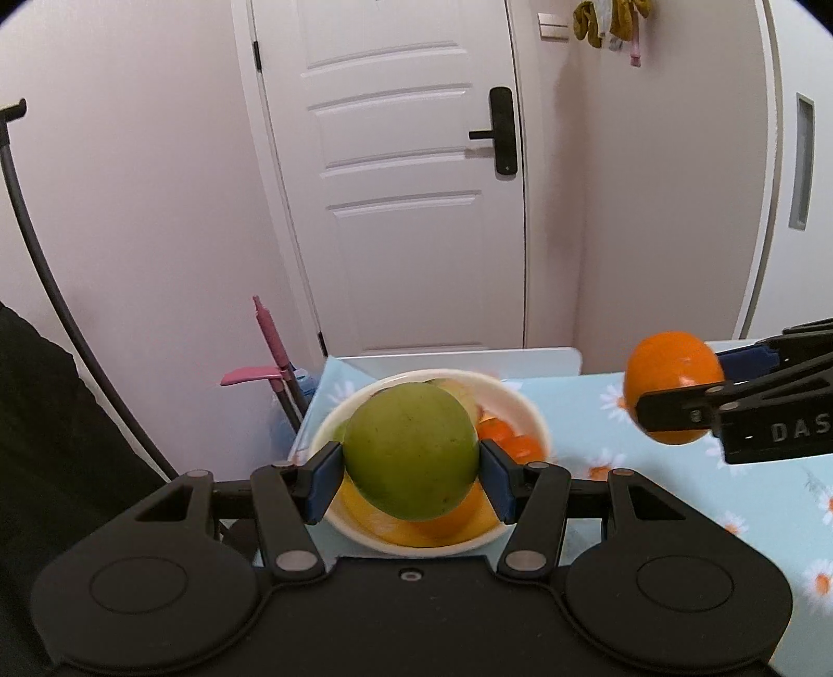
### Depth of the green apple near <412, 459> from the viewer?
Roughly 125mm

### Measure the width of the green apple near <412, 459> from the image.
Roughly 48mm

